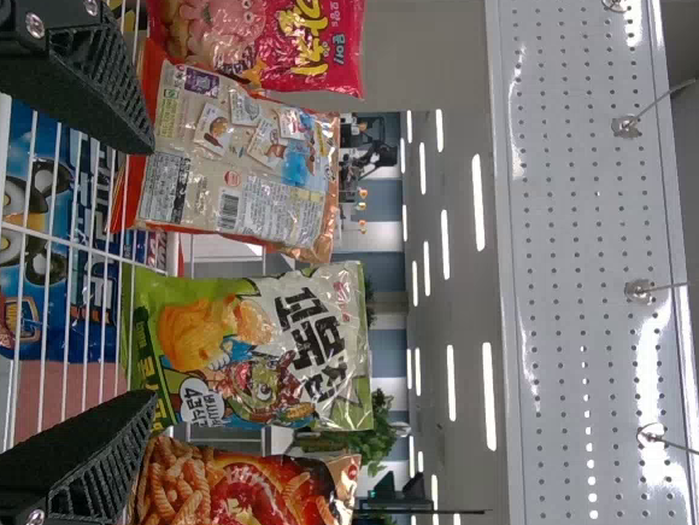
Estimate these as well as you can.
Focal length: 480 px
| the green-and-white bag at <254, 353> distance from lens | 416 millimeters. |
| dist the surface at <662, 62> to the green-and-white bag at <254, 353> | 531 millimeters. |
| distance camera to the perforated panel at <605, 274> | 481 millimeters. |
| spatial distance the surface at <300, 314> to the perforated panel at <605, 274> | 309 millimeters. |
| depth of the surface at <573, 385> | 461 millimeters. |
